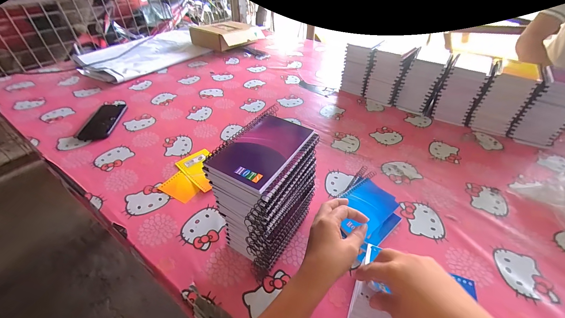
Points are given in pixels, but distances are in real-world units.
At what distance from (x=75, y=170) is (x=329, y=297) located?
57.9 centimetres

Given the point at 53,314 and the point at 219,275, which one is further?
the point at 53,314

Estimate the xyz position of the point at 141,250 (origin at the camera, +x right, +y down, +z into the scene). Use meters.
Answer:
(-0.237, 0.155, 0.405)

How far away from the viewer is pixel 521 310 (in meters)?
0.35

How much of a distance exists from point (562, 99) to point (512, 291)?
0.51m

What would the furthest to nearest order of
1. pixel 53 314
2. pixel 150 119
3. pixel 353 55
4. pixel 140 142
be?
pixel 53 314
pixel 353 55
pixel 150 119
pixel 140 142

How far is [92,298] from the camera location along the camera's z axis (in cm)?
129.5

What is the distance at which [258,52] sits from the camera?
1114mm

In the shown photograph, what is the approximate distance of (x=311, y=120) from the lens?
719 millimetres

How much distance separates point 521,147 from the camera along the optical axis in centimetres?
63.9

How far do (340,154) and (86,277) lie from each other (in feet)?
4.86

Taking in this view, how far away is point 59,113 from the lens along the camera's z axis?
69.9cm

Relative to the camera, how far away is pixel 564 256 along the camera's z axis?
16.21 inches

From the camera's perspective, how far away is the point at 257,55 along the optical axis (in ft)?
3.60

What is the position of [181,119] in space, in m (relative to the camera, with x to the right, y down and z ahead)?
(-0.297, -0.117, 0.705)

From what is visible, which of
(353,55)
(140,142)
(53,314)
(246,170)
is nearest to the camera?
(246,170)

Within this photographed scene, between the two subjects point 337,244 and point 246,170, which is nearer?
point 246,170

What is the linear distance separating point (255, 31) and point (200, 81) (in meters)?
0.47

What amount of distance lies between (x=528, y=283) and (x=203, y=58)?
1.20m

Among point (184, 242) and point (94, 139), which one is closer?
point (184, 242)

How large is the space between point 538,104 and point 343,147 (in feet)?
1.63

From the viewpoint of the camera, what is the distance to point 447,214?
474mm

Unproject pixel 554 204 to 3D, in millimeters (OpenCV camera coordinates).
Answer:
(525, 88, 462)
